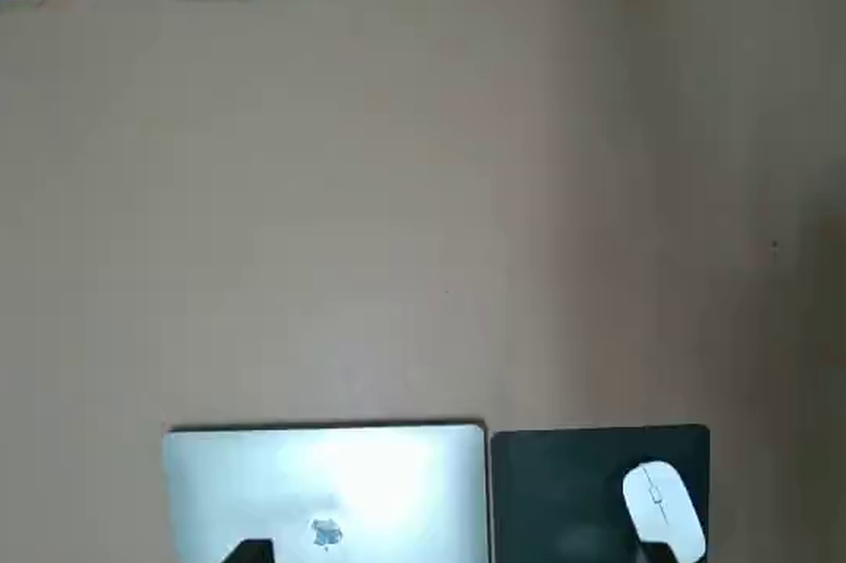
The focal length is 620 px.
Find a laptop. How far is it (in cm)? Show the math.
Pixel: (372, 511)
Opposite edges: (174, 534), (487, 527)
Apparent span = sqrt((487 - 174)^2 + (534 - 527)^2) = 313 px
Physical span ≈ 30.5 cm
Distance from the camera = focal length * physical span / apparent span = 620 * 30.5 / 313 = 60.4 cm
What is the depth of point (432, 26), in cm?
52.8
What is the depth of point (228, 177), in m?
0.547
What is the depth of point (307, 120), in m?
0.540
